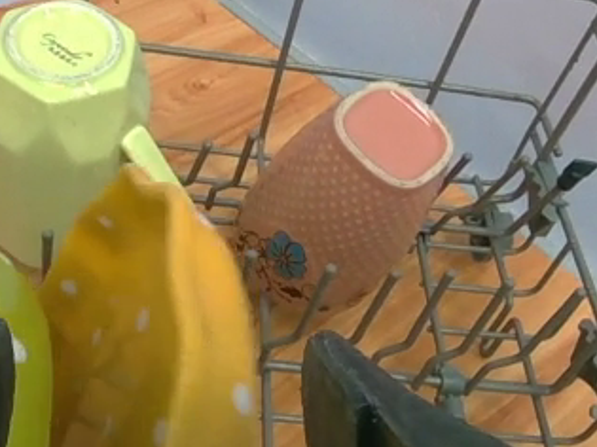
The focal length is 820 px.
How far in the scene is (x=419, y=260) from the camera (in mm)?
457

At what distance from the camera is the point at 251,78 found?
1.929 feet

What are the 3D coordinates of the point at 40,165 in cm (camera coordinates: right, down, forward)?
(-10.8, -2.4, 32.8)

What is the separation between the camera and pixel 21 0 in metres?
0.61

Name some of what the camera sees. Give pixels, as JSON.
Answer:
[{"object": "dish rack", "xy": [453, 338]}, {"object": "yellow dotted plate", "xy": [150, 264]}]

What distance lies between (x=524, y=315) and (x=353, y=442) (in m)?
0.40

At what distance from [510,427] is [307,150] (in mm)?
181

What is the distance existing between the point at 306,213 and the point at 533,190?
0.15 metres

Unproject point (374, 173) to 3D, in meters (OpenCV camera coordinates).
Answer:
(0.029, -0.020, 0.333)

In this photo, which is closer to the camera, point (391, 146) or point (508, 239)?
point (391, 146)

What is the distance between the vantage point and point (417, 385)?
405 millimetres

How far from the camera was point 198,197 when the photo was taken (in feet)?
1.55

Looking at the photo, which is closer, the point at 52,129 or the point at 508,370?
the point at 52,129

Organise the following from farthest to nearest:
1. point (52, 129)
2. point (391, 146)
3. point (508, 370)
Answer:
point (508, 370), point (391, 146), point (52, 129)

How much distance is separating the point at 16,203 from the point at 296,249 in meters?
0.13

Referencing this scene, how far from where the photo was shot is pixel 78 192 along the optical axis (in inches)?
13.46

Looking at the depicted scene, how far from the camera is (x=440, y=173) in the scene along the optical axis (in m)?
0.35

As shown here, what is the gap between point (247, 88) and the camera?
58.0 cm
